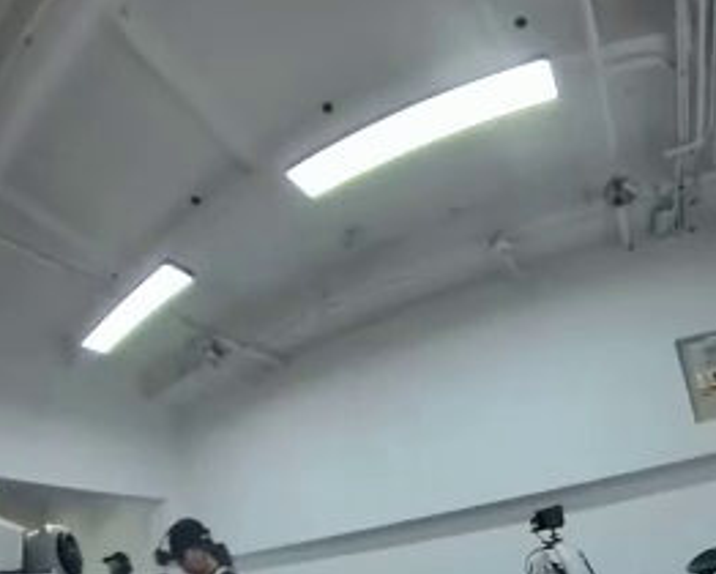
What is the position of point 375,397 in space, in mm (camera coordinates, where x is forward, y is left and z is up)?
(3280, -106, -827)

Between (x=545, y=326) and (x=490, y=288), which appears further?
(x=490, y=288)

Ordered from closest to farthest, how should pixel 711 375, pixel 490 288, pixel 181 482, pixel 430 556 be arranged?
1. pixel 711 375
2. pixel 430 556
3. pixel 490 288
4. pixel 181 482

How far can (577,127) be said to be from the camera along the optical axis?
224.6 cm

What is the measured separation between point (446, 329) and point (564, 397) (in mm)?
1069

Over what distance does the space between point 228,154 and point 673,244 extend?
2.87 meters

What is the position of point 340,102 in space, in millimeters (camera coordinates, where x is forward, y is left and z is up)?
(2439, 140, 970)

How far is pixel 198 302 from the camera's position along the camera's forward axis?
12.380ft

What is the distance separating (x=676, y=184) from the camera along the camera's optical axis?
2233mm

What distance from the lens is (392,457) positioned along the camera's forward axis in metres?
2.95

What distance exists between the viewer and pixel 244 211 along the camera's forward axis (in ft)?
10.07

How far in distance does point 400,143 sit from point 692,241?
202.5 cm

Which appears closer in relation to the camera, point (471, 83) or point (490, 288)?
point (471, 83)

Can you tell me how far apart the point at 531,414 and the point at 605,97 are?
1884mm

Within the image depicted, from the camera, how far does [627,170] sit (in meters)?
2.36

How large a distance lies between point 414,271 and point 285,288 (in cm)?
104.1

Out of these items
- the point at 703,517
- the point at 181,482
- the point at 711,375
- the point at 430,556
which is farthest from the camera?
the point at 181,482

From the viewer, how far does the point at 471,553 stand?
2.31 meters

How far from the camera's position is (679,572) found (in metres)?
1.44

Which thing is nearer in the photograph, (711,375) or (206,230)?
(711,375)

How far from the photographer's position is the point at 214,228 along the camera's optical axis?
3198mm

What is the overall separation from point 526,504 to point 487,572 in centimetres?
53.8

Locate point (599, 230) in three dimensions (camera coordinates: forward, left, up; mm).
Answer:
(2671, -1579, 486)
